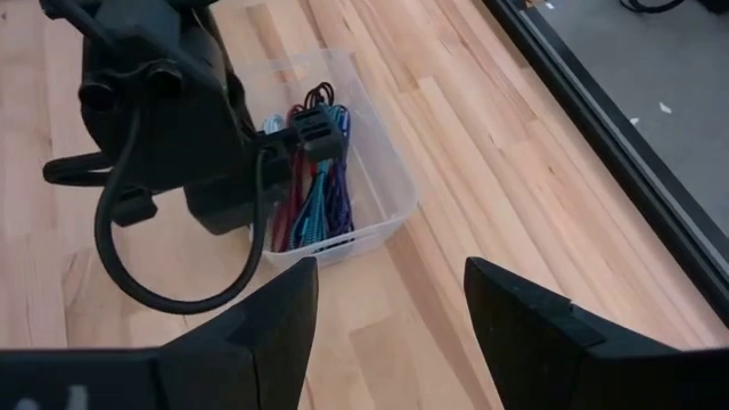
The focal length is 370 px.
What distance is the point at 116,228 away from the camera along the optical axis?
365 millimetres

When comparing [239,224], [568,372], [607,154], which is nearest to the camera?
[568,372]

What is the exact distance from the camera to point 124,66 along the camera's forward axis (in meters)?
0.157

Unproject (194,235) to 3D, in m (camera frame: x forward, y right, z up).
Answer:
(0.366, -0.167, -0.027)

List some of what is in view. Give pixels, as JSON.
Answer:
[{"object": "USB-C cables", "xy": [320, 194]}, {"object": "small clear plastic tub", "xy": [387, 171]}]

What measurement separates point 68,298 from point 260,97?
0.280 meters

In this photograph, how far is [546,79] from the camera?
1.529ft

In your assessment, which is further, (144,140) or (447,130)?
(447,130)

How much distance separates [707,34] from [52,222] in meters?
2.532

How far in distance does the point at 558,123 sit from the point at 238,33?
42.0 centimetres

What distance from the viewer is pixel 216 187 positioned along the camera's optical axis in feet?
0.778

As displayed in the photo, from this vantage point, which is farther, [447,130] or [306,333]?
[447,130]

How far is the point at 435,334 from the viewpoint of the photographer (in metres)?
0.341

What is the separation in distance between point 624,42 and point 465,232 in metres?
1.913

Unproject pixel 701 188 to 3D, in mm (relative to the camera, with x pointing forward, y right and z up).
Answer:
(1423, 1315, 78)

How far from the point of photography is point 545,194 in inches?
16.00

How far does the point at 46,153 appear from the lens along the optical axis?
395 millimetres

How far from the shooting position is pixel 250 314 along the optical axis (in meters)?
0.069
